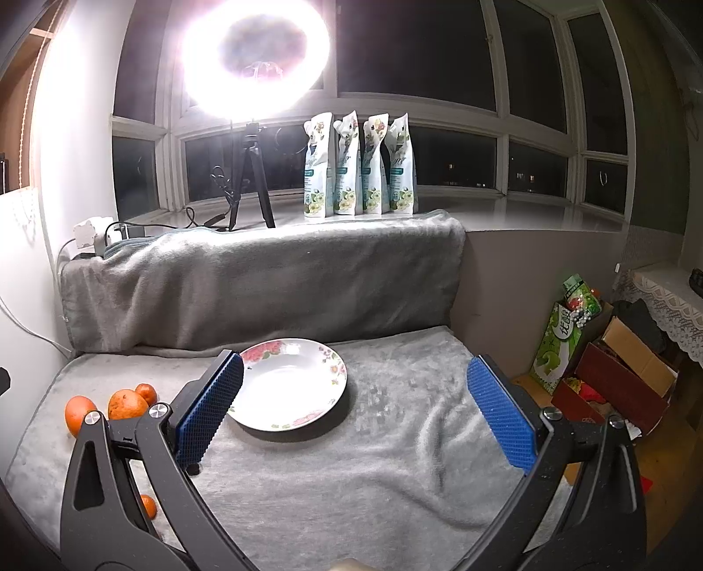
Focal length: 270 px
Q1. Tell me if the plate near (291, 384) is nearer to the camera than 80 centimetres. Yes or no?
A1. yes

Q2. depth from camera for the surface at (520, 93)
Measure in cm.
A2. Its depth is about 102.1 centimetres.

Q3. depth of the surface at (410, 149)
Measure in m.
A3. I'd say 0.518 metres.

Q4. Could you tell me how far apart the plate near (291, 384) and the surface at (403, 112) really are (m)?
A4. Straight line: 1.135 metres.

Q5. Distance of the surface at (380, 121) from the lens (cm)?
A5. I'd estimate 50.1 centimetres.

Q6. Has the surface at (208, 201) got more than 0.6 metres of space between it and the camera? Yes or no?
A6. yes

